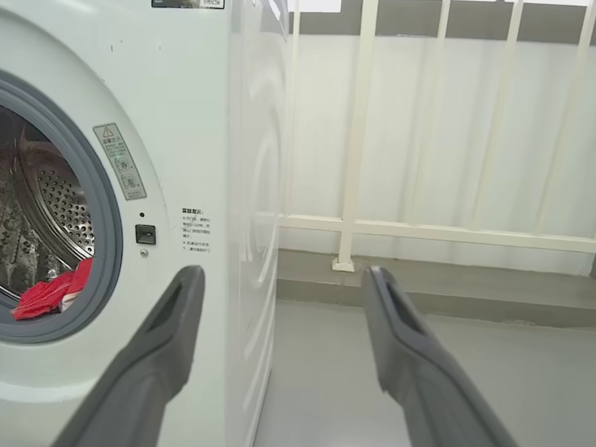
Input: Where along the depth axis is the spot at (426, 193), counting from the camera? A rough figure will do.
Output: 134 centimeters
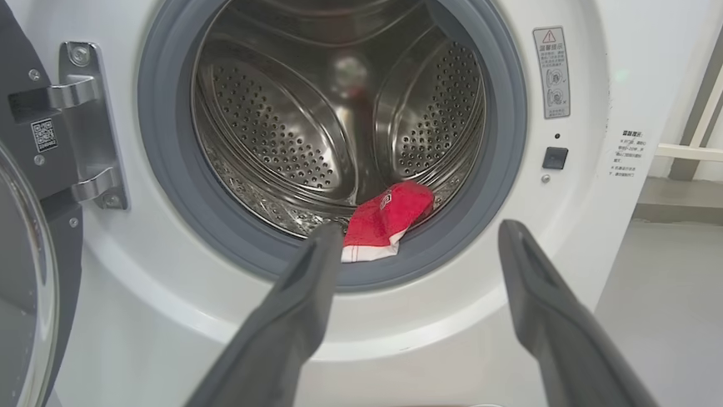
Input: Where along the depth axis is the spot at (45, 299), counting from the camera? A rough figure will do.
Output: 23 centimeters
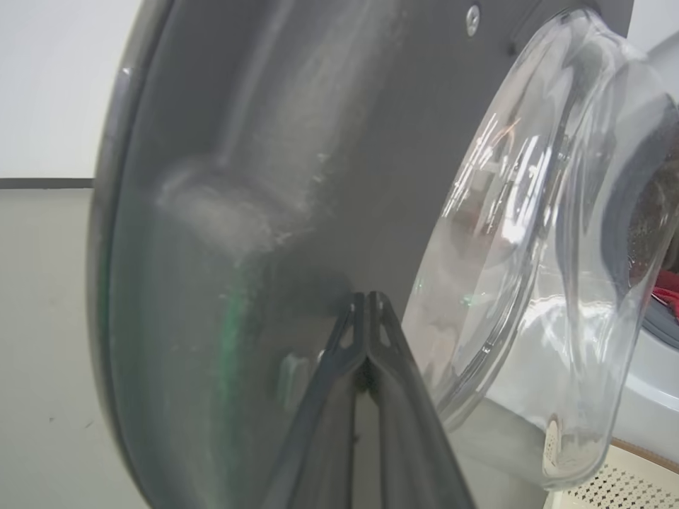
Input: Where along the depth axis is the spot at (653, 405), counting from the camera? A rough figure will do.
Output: 42 centimeters
